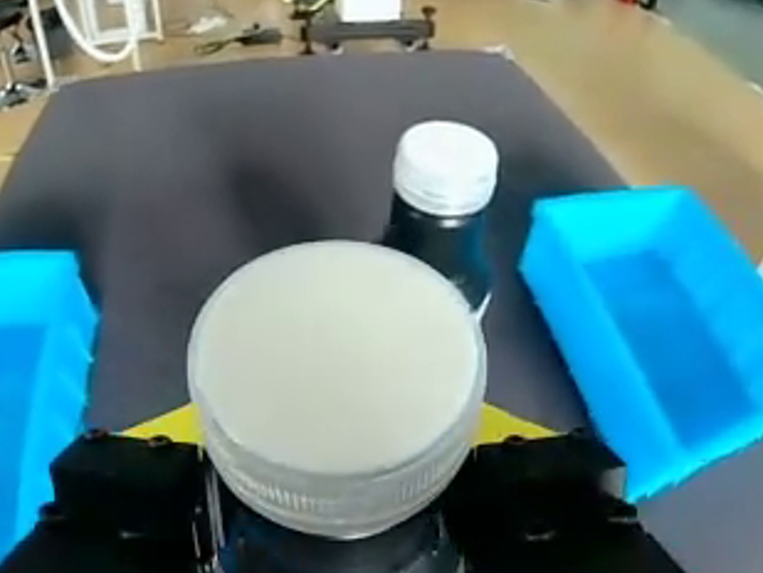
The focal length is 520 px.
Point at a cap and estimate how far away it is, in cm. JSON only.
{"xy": [448, 161], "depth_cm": 19.7}
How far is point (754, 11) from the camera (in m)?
2.724
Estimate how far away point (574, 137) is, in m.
0.600
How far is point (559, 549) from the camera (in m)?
0.060
